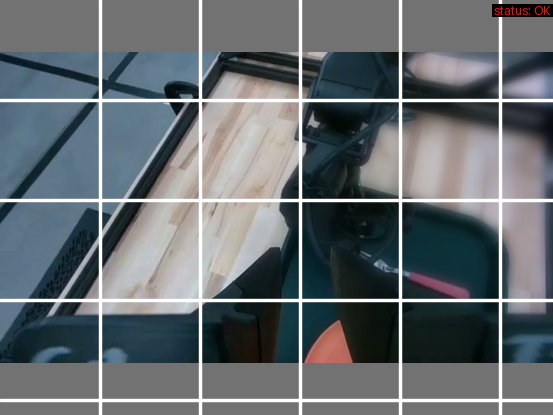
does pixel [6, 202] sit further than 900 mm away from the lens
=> yes
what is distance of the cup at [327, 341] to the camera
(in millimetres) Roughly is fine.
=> 407 mm or so.
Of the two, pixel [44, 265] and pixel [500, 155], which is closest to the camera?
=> The nearer one is pixel [500, 155].
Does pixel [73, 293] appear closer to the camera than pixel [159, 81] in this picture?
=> yes
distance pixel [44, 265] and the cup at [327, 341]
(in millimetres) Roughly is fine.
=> Around 1591 mm.
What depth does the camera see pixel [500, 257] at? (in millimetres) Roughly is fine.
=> It's 451 mm away.
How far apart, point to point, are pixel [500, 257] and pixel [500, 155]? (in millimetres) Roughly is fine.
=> Around 230 mm, point to point.
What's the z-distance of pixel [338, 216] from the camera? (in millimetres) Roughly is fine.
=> 337 mm from the camera.
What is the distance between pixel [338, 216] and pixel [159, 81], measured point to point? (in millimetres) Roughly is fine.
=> ~2087 mm
